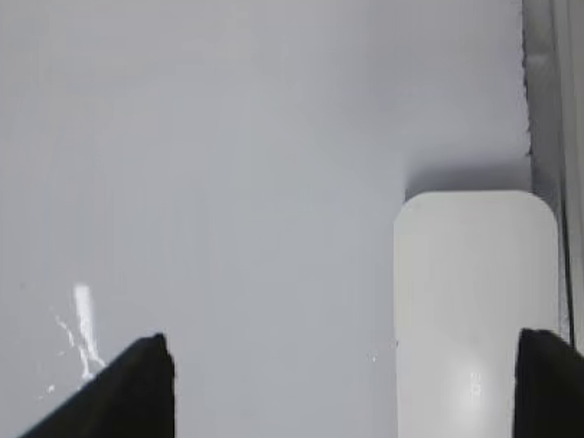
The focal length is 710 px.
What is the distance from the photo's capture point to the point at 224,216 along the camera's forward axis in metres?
0.324

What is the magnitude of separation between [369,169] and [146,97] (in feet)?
0.353

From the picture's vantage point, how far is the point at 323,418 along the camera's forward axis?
31.7cm

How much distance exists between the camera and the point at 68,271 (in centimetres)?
34.7

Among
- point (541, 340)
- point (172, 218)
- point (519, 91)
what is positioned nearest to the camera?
point (541, 340)

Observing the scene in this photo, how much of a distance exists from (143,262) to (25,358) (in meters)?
0.080

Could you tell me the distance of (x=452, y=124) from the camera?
29.2 cm

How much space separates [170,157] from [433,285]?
0.432 ft

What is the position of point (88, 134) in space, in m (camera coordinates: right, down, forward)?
(-0.094, -0.039, 0.338)

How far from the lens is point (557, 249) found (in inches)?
11.27

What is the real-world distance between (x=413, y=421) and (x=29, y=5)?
25.8 centimetres

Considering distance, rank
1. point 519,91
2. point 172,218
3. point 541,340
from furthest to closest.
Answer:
1. point 172,218
2. point 519,91
3. point 541,340

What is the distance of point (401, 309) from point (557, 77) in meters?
0.115

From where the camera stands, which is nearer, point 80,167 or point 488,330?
point 488,330

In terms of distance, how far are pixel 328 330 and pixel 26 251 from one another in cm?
15.2

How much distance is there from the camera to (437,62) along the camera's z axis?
0.291 meters

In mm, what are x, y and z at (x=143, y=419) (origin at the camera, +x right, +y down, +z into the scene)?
(-21, 29, 103)

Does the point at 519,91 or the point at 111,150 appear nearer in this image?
the point at 519,91

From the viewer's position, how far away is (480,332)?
29.4 centimetres

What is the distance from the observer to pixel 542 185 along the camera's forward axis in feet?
0.940

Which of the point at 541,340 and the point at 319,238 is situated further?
the point at 319,238

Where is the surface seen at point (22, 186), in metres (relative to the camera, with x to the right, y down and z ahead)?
(-0.128, -0.015, 0.350)

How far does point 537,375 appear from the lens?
10.2 cm
